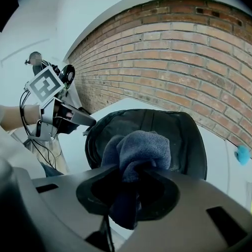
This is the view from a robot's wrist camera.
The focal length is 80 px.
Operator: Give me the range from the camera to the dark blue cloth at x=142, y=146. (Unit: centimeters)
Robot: 9.3
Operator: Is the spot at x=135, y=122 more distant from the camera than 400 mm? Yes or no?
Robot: No
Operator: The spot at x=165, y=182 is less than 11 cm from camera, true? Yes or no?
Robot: Yes
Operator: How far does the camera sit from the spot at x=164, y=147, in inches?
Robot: 3.7
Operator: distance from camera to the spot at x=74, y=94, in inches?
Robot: 69.4
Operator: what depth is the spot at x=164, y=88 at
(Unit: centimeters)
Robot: 40.8
